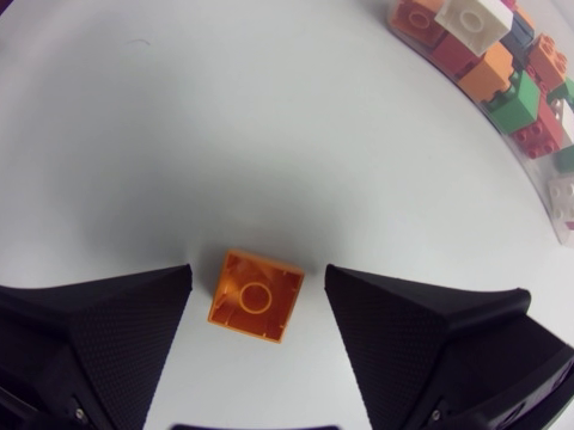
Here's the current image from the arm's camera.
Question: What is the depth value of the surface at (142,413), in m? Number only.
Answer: 0.062

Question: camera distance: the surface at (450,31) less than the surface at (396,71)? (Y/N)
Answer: Y.

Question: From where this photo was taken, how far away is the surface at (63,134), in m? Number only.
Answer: 0.124

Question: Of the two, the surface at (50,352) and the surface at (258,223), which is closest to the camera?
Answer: surface at (50,352)

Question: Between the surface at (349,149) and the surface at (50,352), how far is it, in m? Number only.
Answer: 0.136

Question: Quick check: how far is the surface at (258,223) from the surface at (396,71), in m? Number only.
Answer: 0.116

